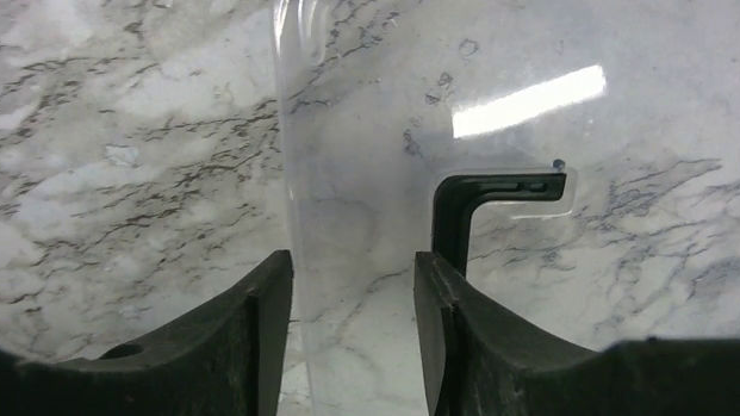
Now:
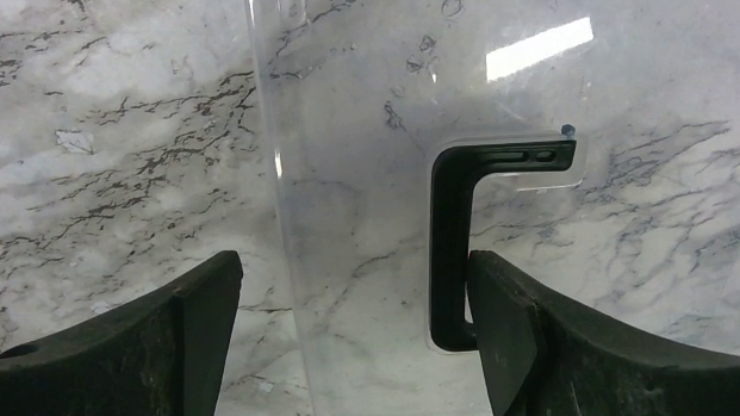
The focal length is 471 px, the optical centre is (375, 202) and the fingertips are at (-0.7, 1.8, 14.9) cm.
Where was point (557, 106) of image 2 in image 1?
[561, 140]
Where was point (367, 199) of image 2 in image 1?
[384, 219]
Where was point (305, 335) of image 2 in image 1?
[317, 347]
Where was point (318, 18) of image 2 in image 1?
[348, 54]
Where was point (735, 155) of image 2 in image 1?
[728, 191]
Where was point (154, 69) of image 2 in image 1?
[199, 93]
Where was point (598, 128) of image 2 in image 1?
[599, 161]
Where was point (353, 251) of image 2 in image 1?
[368, 267]
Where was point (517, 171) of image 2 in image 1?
[513, 200]
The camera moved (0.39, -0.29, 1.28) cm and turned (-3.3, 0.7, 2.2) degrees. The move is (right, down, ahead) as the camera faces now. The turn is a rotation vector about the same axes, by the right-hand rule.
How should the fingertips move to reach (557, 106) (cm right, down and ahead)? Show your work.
Same point in image 1: (561, 140)
Lens distortion: small
Corrected for the turn = (561, 140) rotated by (3.3, -0.7, -2.2) degrees = (553, 105)
Disparity in x = 553 - 557 = -4 px, too small to triangulate
Depth by eye ≈ 14.6 cm
Right of the camera = (x - centre x) * depth / focal length = (557 - 375) * 14.6 / 471 = 5.6 cm
Down from the camera = (y - centre y) * depth / focal length = (106 - 202) * 14.6 / 471 = -3.0 cm
Offset = (right, down, depth) - fingertips = (5.6, -3.0, 14.6) - (-0.7, 1.8, 14.9) = (6.3, -4.8, -0.3) cm
Between the fingers? no
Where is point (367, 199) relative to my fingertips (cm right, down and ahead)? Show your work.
Same point in image 1: (384, 219)
Lens distortion: small
Corrected for the turn = (384, 219) rotated by (3.3, -0.7, -2.2) degrees = (378, 192)
Disparity in x = 378 - 367 = 11 px
Pixels from centre = 378 - 375 = 3 px
Depth = (focal length * move right - pixels from centre * move ahead) / disparity = (471 * 0.39 - 3 * 1.28) / 11 = (183.69 - 3.84) / 11 = 179.85 / 11 = 16.3 cm
Right of the camera = (x - centre x) * depth / focal length = (367 - 375) * 16.3 / 471 = -0.3 cm
Down from the camera = (y - centre y) * depth / focal length = (199 - 202) * 16.3 / 471 = -0.1 cm
Offset = (right, down, depth) - fingertips = (-0.3, -0.1, 16.3) - (-0.7, 1.8, 14.9) = (0.4, -1.9, 1.4) cm
Between the fingers? no
